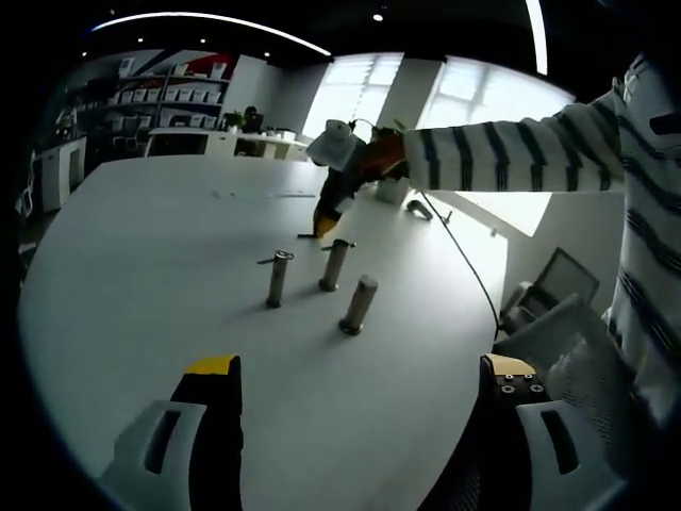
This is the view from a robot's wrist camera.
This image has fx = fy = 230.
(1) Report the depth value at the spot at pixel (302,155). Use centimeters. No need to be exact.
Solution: approximately 305 centimeters
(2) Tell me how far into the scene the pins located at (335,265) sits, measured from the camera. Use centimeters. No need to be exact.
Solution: approximately 27 centimeters
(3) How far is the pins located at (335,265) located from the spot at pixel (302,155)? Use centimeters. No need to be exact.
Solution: approximately 328 centimeters
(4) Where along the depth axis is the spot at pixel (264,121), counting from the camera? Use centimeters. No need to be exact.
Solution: approximately 453 centimeters
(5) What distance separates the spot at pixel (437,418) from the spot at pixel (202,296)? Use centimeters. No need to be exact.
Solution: approximately 27 centimeters
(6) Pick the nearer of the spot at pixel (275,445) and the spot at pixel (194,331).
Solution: the spot at pixel (275,445)
